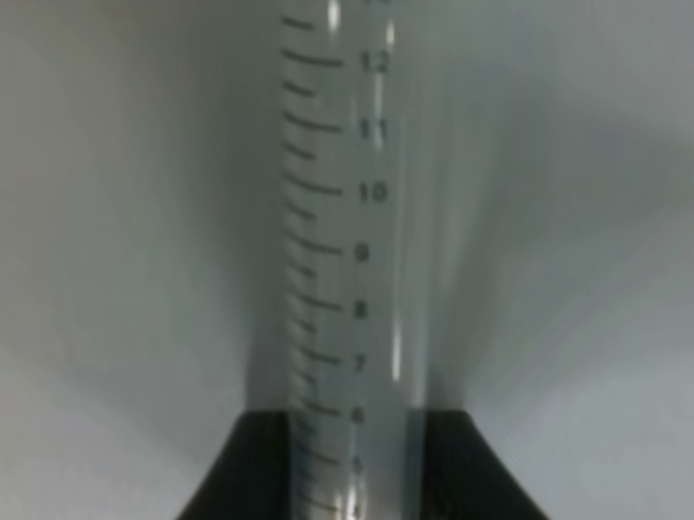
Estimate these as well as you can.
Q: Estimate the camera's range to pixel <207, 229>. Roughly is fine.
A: Maybe 11 centimeters.
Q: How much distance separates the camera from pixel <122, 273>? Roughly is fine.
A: It's about 11 centimeters away.
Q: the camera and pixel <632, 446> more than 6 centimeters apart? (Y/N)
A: Y.
